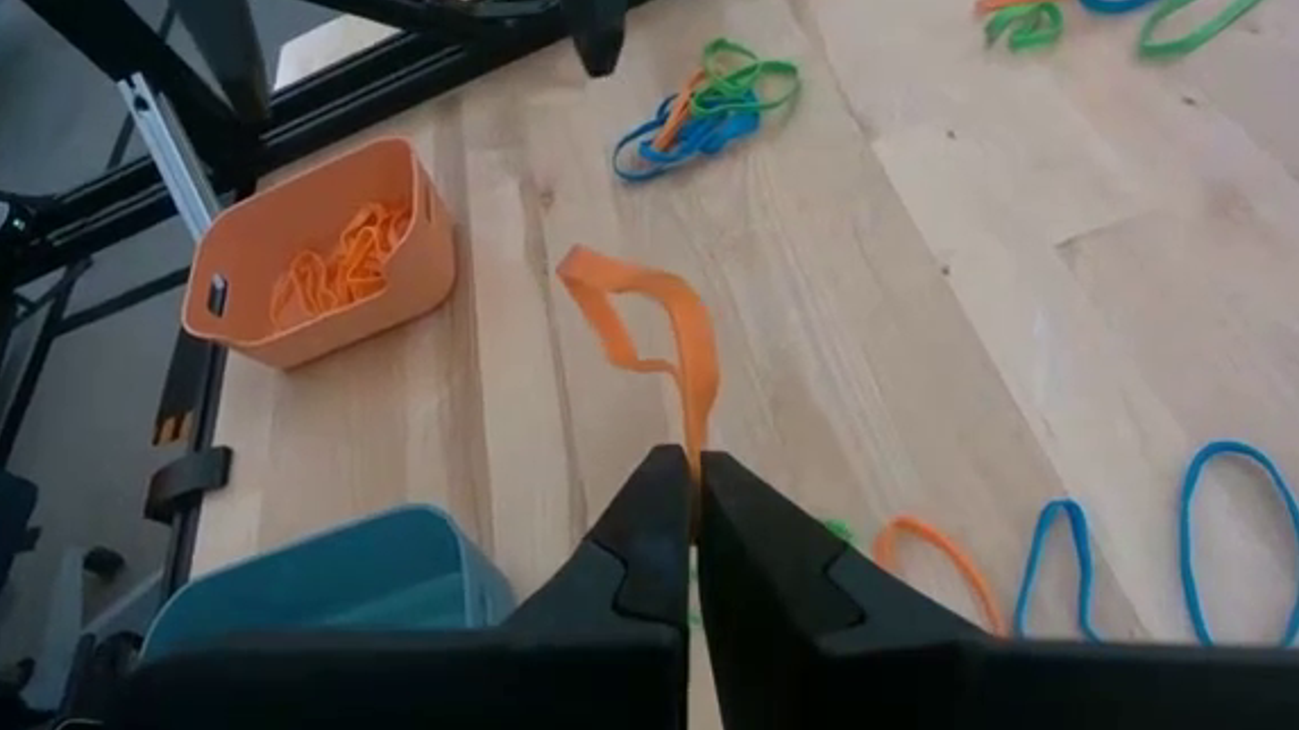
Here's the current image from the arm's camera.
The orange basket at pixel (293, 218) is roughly 6 inches across.
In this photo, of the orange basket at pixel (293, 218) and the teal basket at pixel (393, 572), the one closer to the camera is the teal basket.
